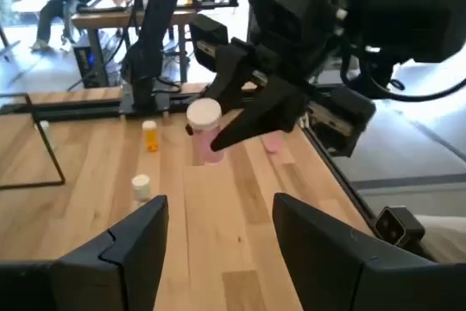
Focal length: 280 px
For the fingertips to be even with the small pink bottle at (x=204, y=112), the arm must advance 4.6 in.
